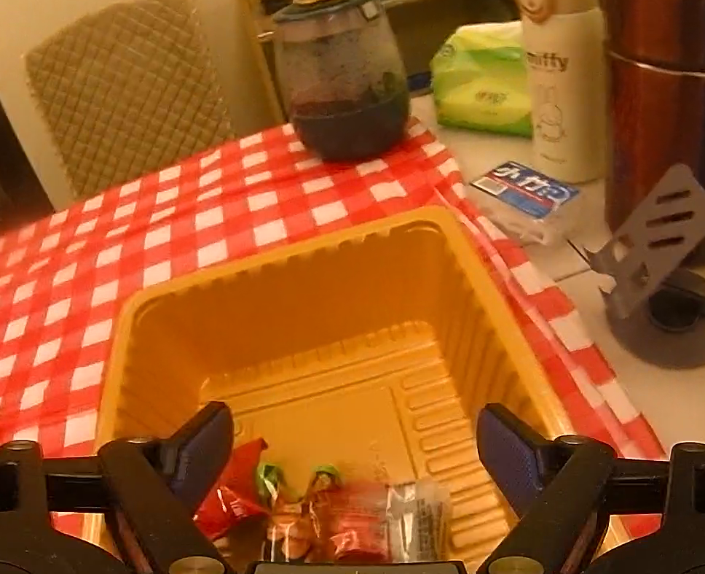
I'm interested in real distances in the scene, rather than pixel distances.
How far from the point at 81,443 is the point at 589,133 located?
1.470ft

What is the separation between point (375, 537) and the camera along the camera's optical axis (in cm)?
22.1

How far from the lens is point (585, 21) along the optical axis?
1.123 ft

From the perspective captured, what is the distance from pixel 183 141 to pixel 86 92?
26.0 centimetres

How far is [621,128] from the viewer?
321 mm

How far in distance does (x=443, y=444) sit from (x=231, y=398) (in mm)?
138

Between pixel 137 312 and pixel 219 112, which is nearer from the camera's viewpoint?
pixel 137 312

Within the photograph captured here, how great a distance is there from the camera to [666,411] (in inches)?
10.11

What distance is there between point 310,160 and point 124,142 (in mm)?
778

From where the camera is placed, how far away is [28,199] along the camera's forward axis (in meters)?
2.848

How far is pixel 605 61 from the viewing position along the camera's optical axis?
0.310 m

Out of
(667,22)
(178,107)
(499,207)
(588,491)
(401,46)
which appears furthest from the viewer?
(401,46)

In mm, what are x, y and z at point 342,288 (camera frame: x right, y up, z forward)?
(-6, -1, 338)

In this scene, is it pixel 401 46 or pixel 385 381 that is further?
pixel 401 46

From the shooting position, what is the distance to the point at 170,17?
1.037 meters

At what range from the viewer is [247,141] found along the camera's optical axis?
650 millimetres

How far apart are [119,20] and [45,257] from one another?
729 mm

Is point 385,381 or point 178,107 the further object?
point 178,107

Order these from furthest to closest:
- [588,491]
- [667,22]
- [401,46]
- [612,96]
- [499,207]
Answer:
[401,46]
[499,207]
[612,96]
[667,22]
[588,491]

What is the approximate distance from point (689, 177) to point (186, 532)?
0.965ft

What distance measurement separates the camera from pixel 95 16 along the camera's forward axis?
3.274 feet

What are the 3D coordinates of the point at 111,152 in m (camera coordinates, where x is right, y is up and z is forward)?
(-0.559, 0.309, 1.149)

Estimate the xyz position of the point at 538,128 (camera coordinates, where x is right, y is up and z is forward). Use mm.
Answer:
(155, 132, 422)
